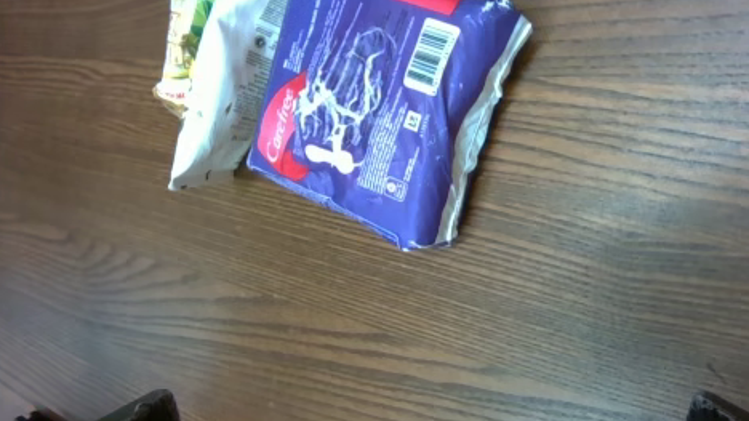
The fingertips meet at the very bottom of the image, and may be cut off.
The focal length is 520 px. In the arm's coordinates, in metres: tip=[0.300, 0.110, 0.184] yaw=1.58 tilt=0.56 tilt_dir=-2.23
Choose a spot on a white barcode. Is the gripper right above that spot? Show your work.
White barcode: at (428, 58)
Going straight down, the gripper lands at: (597, 266)
Error right in the image ~ -0.071 m
Error up in the image ~ 0.101 m
Image right, in the arm's axes = (cos(yaw), sin(yaw)) = (cos(1.58), sin(1.58)) = (-0.009, 1.000)
Image up, in the arm's axes = (-sin(yaw), cos(yaw)) = (-1.000, -0.009)
Move = error right * image right + error up * image up = -0.071 * (-0.009, 1.000) + 0.101 * (-1.000, -0.009) = (-0.100, -0.072) m
Target = tip + move = (0.300, 0.110) + (-0.100, -0.072) = (0.200, 0.038) m
Length of the move = sqrt((-0.100)**2 + (-0.072)**2) = 0.123 m
Lined up (within 0.02 m)? 0.123 >= 0.02, so no
